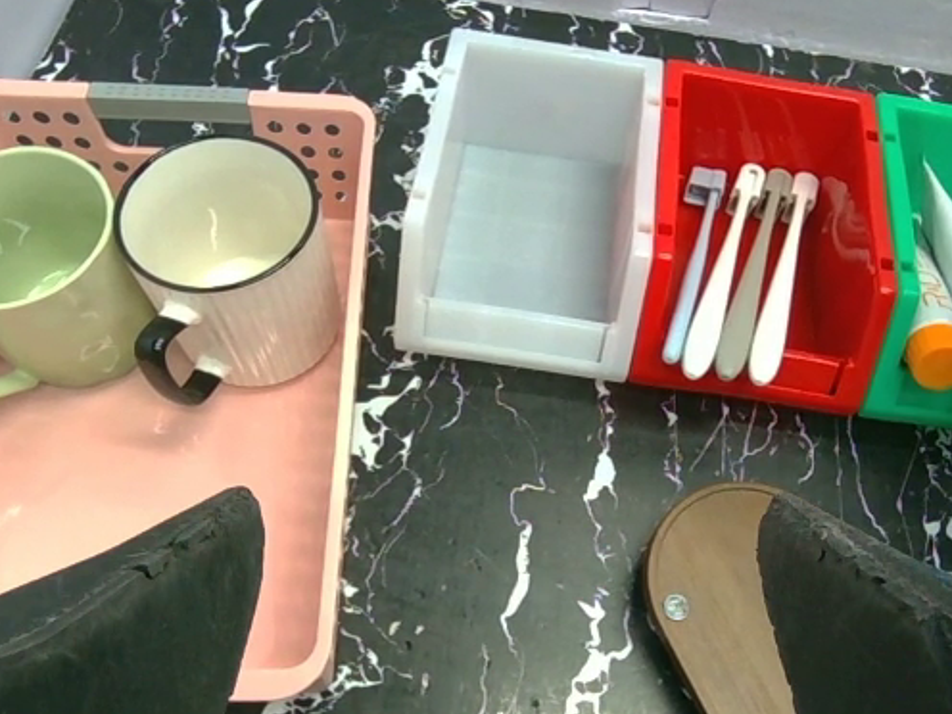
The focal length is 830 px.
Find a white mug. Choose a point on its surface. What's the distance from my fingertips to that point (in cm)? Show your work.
Where the fingertips would meet: pixel (509, 512), depth ≈ 14.9 cm
White mug: pixel (217, 214), depth ≈ 39.4 cm
Ahead = object depth − fingertip depth = 39.4 − 14.9 = 24.5 cm
Right of the fingertips ≈ -14.3 cm
Down from the fingertips ≈ -11.2 cm
Straight-line distance = √(ahead² + right² + down²) = √(24.5² + (-14.3)² + (-11.2)²) = 30.5 cm
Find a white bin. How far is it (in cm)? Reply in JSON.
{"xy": [528, 221], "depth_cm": 49.4}
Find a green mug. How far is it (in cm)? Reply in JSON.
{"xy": [14, 260], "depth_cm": 40.2}
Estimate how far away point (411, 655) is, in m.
0.38
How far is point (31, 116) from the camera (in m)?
0.41
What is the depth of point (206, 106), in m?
0.42
